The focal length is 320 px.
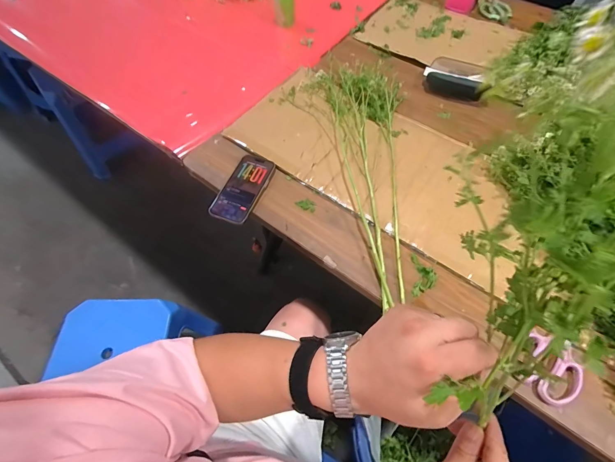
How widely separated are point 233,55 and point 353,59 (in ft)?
1.670

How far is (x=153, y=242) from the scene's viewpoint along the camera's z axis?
4.755 ft

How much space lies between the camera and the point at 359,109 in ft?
2.476

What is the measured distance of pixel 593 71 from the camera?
0.749 m

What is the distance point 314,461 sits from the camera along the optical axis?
22.76 inches

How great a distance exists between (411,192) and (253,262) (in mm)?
1072

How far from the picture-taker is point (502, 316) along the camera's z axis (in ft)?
0.905

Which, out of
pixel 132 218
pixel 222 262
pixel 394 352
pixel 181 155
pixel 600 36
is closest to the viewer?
pixel 394 352

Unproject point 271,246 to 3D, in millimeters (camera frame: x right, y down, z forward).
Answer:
(-135, 58, 1197)

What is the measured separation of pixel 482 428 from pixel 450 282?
265 millimetres

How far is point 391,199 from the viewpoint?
2.087 feet

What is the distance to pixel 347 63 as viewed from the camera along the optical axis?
0.832 metres

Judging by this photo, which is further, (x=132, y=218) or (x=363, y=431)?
(x=132, y=218)

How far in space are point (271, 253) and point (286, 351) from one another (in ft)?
3.025

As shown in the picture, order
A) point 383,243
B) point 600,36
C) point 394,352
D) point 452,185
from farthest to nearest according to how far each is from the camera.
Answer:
point 600,36, point 452,185, point 383,243, point 394,352

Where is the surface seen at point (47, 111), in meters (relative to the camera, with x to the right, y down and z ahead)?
(-1.325, -0.610, 1.613)

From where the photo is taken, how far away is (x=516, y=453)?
0.761 m

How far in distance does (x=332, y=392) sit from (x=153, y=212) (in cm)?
131.2

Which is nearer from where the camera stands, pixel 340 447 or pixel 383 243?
pixel 383 243

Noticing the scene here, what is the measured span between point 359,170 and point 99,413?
576mm

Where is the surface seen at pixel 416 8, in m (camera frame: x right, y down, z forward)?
(0.351, -0.716, 1.023)

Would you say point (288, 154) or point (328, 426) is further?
point (328, 426)

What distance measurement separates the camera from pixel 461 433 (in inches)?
13.31
